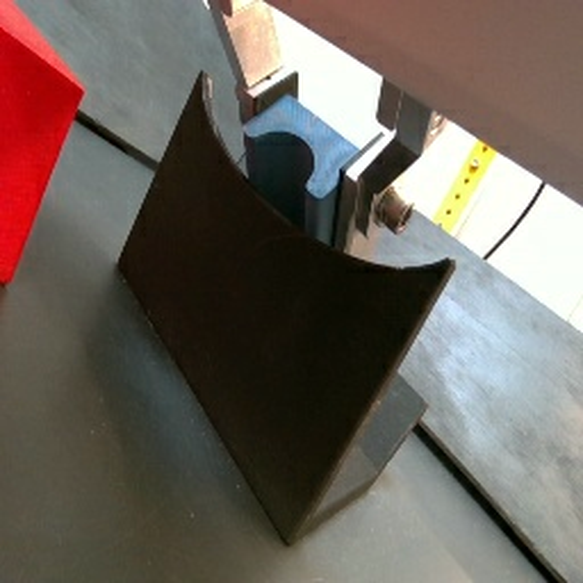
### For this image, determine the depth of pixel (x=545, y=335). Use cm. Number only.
35.0

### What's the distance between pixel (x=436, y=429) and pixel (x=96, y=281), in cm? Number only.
26.4

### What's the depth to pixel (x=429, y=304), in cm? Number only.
9.2

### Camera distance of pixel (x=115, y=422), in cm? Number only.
9.3

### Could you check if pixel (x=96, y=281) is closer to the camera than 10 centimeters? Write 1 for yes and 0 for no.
0

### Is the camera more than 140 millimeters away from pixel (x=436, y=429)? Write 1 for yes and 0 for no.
1

